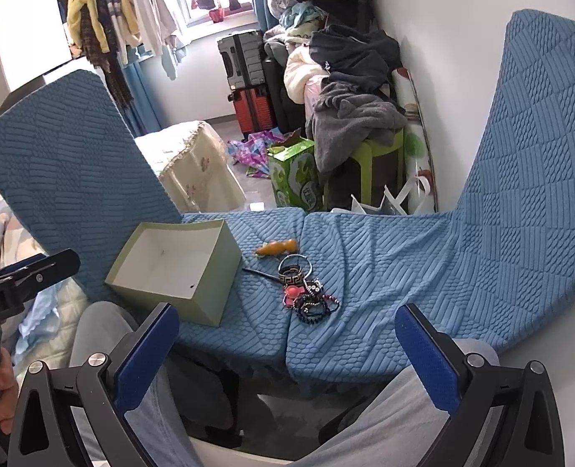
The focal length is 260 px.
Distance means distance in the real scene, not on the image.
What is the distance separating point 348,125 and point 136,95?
224.9cm

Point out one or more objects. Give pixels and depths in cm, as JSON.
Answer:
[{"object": "orange gourd-shaped charm", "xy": [277, 247], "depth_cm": 52.3}, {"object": "cloth-covered table", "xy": [191, 169], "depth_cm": 82.2}, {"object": "blue-covered seats", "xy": [392, 269], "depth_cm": 47.1}, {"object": "pale green open box", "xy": [175, 269], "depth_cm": 56.2}]

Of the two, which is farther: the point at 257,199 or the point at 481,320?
the point at 257,199

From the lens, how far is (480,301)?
0.364 metres

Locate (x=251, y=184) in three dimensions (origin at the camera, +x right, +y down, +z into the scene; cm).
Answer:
(-20.7, -28.7, 147.2)

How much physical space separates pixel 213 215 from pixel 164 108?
223.6 cm

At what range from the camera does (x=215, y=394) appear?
586 millimetres

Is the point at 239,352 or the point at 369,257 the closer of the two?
the point at 239,352

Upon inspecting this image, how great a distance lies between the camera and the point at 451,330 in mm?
358

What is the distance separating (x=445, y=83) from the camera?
574 millimetres

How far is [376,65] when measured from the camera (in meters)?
0.789

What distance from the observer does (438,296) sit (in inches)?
16.28

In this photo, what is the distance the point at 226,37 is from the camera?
4.063 feet

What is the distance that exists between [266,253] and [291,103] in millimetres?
1251

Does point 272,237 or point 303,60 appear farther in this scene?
point 303,60

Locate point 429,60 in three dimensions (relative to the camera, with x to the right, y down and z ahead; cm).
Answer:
(48.8, -58.9, 62.9)

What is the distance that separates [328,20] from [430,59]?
791 millimetres

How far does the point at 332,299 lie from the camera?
44.5cm
